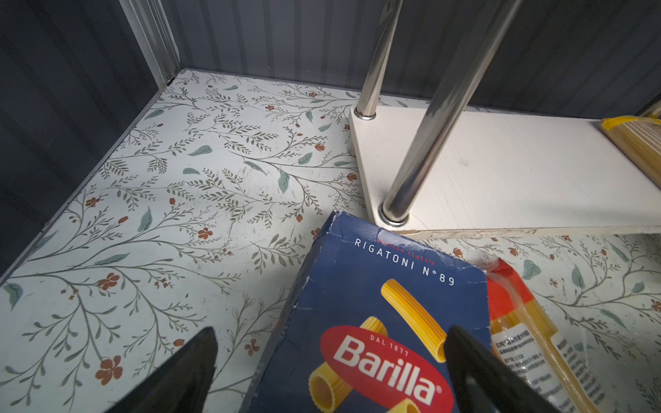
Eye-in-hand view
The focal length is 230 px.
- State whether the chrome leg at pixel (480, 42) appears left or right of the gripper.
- Measured against the claw, the chrome leg at pixel (480, 42) lies right.
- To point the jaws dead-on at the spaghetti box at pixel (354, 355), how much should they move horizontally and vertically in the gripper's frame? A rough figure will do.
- The sideways and vertical offset from the gripper's axis to the spaghetti box at pixel (354, 355) is 17 mm to the right and 62 mm down.
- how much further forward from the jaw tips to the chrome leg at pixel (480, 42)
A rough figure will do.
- Depth-wise, along the approach, the chrome leg at pixel (480, 42) lies in front of the fingers by 76 mm.
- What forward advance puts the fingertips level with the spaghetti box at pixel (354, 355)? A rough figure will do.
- Ignoring sideways offset, the spaghetti box at pixel (354, 355) is ahead of the fingertips along the gripper's axis by 34 mm.
